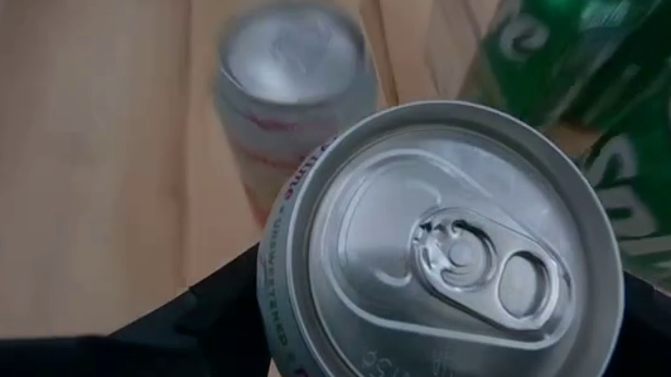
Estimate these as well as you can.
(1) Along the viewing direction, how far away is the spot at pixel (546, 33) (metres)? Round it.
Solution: Around 0.19 metres.
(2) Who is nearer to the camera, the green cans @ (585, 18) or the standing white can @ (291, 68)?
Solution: The standing white can is nearer.
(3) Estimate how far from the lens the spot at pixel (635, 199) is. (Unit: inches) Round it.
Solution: It's 6 inches away.
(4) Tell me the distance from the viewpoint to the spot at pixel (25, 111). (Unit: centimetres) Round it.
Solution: That's 28 centimetres.
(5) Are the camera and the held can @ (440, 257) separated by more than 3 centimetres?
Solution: Yes.
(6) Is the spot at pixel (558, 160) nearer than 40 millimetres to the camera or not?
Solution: No.
